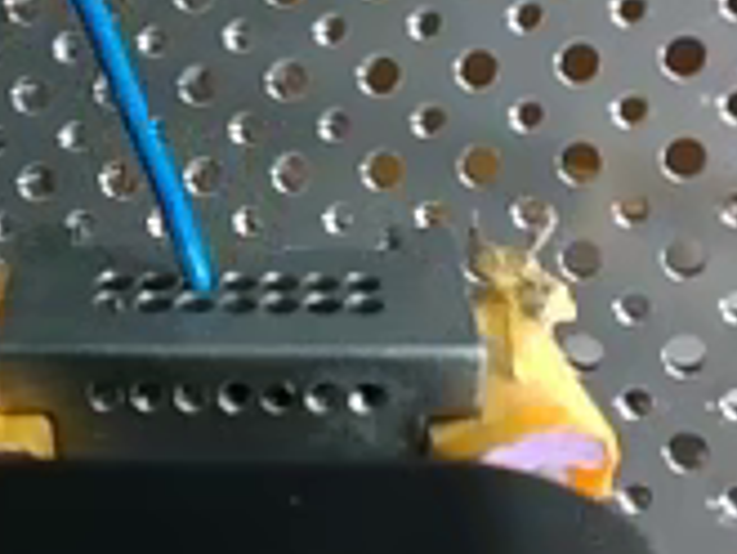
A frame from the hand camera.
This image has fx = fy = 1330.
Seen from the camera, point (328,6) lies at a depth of 28.1 cm.
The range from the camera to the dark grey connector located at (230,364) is 11.7 cm.
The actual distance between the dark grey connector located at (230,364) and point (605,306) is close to 17.5 cm.
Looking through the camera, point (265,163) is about 28.8 cm away.
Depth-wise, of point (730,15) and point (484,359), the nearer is point (484,359).
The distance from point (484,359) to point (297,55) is 17.5 cm.
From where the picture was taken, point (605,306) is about 28.1 cm away.
